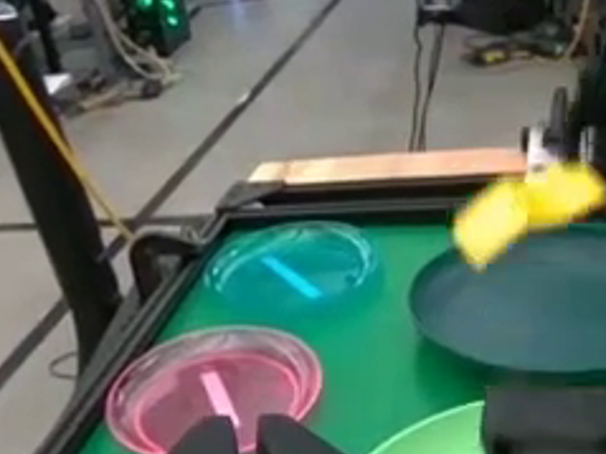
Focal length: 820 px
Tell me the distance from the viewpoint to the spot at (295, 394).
Roughly 576 millimeters
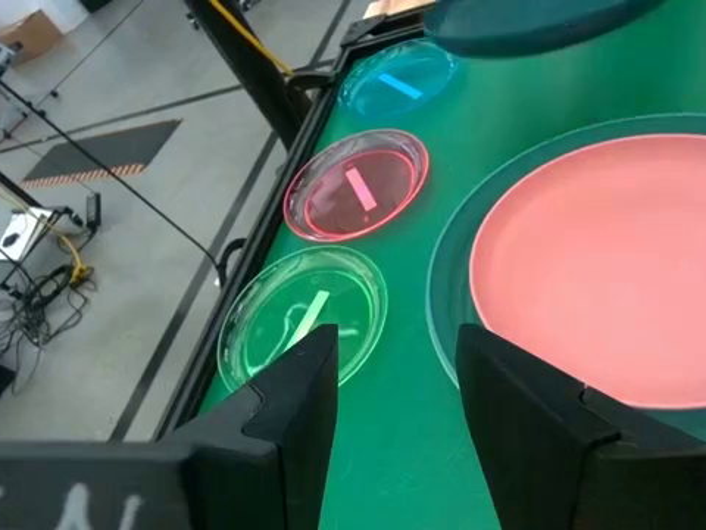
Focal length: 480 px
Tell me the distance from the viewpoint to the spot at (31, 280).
Roughly 2357 millimeters
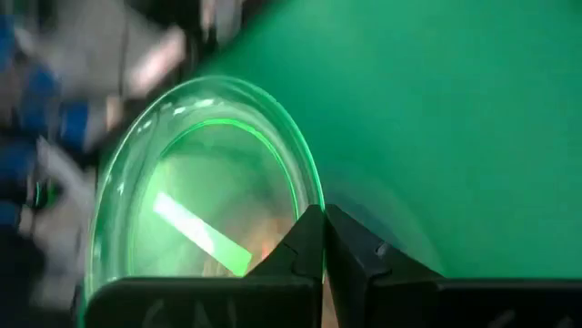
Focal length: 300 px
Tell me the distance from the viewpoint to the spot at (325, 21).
Roughly 394 millimeters
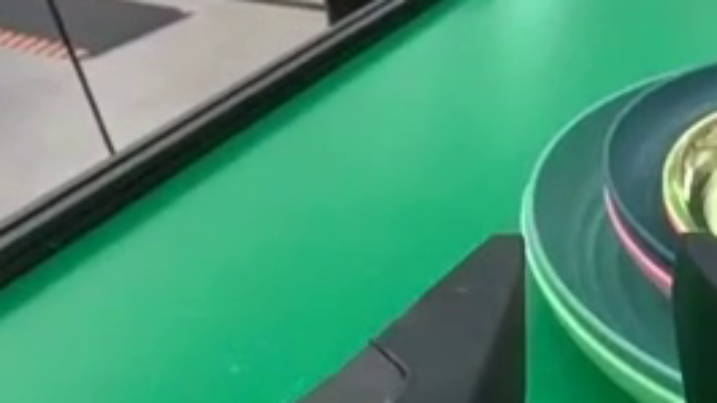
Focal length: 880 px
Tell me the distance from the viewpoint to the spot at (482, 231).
Roughly 382 millimeters
